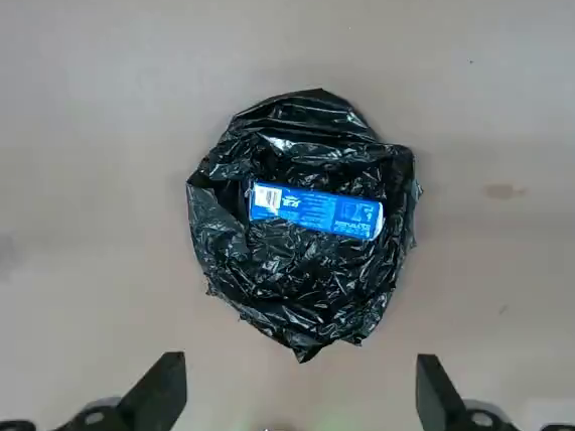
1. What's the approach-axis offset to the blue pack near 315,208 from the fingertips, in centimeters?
38.4 cm
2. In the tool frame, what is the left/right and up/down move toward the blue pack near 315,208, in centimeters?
Left 1.0 cm, up 3.5 cm
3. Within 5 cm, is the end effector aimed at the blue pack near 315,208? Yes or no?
Yes
